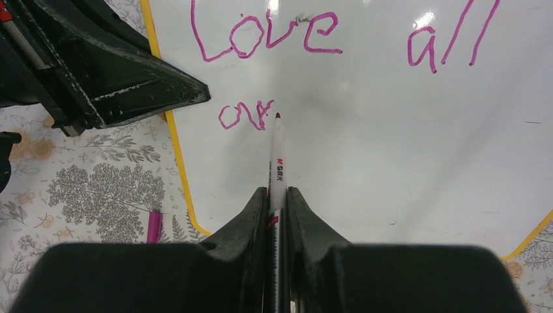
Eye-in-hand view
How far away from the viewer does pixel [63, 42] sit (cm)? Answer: 17.5 centimeters.
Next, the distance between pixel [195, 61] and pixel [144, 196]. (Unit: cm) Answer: 22.1 centimeters.
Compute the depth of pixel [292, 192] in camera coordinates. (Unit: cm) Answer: 13.5 centimeters.
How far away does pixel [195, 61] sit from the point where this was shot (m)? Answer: 0.205 meters.
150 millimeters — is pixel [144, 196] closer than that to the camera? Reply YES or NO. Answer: NO.
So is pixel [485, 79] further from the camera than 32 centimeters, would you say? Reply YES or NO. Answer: NO.
